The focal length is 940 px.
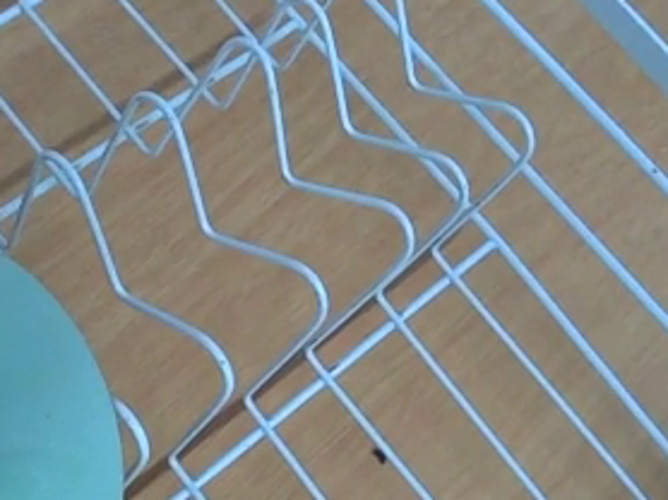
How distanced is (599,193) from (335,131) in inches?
4.25

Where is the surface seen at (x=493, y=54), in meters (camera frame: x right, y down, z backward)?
(0.063, -0.078, -0.404)

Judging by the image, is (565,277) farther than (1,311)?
Yes

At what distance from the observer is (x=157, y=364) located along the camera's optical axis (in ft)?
1.039

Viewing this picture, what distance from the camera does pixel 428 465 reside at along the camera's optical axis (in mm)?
329

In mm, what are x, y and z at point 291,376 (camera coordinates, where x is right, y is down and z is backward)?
(-15, 44, -328)

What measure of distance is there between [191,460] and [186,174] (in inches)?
4.02

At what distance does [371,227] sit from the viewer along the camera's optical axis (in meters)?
0.359

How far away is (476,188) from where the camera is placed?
379 mm

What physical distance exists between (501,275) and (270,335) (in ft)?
0.304

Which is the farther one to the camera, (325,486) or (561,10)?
(561,10)

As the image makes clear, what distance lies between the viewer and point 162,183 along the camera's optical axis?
34.4cm

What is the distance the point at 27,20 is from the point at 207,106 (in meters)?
0.076

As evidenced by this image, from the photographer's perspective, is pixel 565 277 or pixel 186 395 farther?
pixel 565 277

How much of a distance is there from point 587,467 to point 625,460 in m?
0.016

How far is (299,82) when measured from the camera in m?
0.375

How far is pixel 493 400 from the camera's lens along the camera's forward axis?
0.345 meters

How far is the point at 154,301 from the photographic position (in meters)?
0.326

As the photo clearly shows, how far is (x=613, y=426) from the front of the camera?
1.161 ft

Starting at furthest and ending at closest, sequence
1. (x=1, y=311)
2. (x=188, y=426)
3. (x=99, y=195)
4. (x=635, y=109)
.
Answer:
(x=635, y=109), (x=99, y=195), (x=188, y=426), (x=1, y=311)

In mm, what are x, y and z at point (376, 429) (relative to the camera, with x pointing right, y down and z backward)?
(14, 62, -327)

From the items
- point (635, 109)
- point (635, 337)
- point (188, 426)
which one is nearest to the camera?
point (188, 426)

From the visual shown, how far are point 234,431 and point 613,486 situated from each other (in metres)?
0.137
